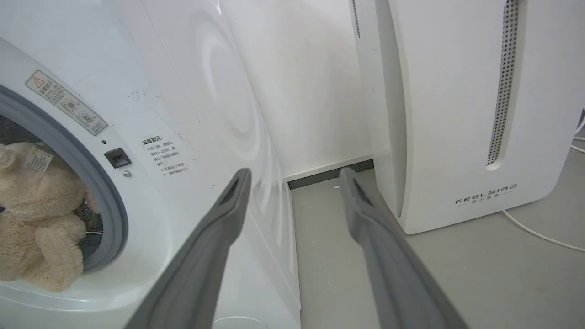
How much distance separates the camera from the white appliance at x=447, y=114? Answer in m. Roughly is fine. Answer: Close to 0.39 meters.
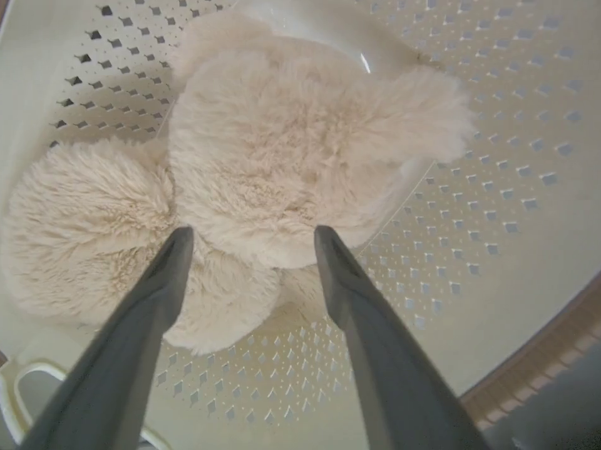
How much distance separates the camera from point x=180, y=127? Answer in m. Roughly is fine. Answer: Close to 0.14 meters.
